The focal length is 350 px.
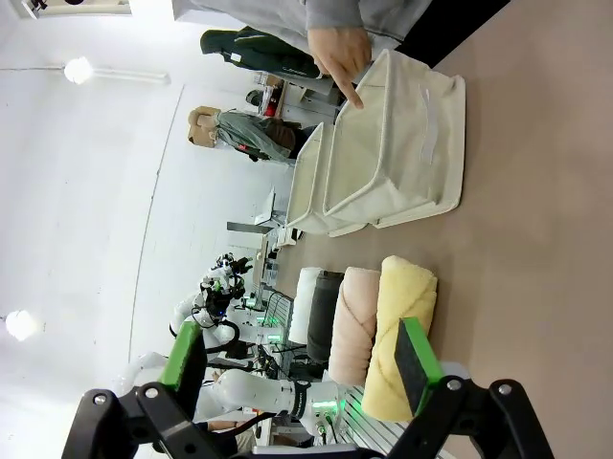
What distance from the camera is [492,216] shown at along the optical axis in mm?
374

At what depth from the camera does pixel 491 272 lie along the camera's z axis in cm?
35.9

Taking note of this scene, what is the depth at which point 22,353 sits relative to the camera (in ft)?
11.35

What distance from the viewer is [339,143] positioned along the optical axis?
699mm

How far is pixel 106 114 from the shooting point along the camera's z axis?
401.1 centimetres

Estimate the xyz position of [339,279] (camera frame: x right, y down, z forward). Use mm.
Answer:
(71, 96, 761)

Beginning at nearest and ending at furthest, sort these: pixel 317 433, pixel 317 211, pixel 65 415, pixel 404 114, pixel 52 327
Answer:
pixel 404 114 → pixel 317 211 → pixel 317 433 → pixel 65 415 → pixel 52 327

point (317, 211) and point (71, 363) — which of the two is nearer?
point (317, 211)

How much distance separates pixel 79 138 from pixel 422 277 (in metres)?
4.90

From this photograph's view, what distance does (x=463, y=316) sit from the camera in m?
0.39

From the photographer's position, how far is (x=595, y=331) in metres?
0.21

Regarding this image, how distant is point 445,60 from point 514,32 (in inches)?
7.27

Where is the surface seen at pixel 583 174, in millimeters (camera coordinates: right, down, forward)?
(256, -57, 246)

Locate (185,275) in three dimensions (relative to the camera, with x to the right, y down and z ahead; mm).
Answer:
(-1622, 529, 4426)

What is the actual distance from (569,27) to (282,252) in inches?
104.89

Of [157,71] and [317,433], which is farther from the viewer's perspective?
[157,71]

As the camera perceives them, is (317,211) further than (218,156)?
No

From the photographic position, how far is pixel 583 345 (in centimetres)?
21.6

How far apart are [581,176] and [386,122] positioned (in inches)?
9.79

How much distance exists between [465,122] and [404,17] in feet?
1.25

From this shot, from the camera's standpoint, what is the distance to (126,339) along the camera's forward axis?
13.382 feet

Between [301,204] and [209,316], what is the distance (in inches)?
21.34

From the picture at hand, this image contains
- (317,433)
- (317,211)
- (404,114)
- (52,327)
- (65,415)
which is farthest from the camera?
(52,327)
